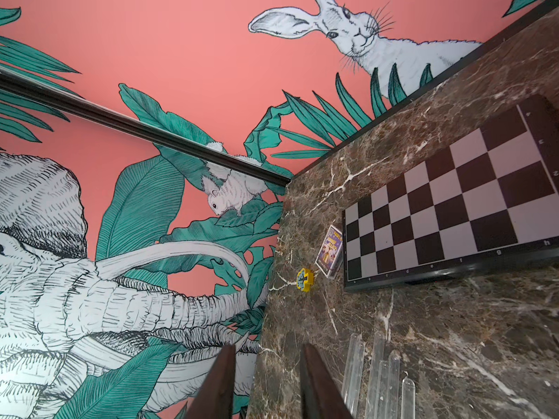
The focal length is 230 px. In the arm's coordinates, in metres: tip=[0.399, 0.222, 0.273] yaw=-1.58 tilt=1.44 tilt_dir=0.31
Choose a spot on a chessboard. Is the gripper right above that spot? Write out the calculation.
Chessboard: at (489, 207)
Where the gripper would land: right of the image
Offset right in the image ≈ 0.033 m (measured in the arm's xy plane; from this camera angle, the point appears left of the landing spot)
Offset up in the image ≈ 0.141 m
Image right, in the arm's axes = (cos(yaw), sin(yaw)) = (cos(-1.58), sin(-1.58)) = (-0.009, -1.000)
Image up, in the arm's axes = (-sin(yaw), cos(yaw)) = (1.000, -0.009)
Move = offset right * image right + offset up * image up = 0.033 * (-0.009, -1.000) + 0.141 * (1.000, -0.009) = (0.141, -0.034) m
Goal = tip + move = (0.399, 0.222) + (0.141, -0.034) = (0.540, 0.188) m
Length of the move = sqrt(0.141^2 + (-0.034)^2) = 0.145 m
Lined up (within 0.02 m)? 0.145 >= 0.02, so no
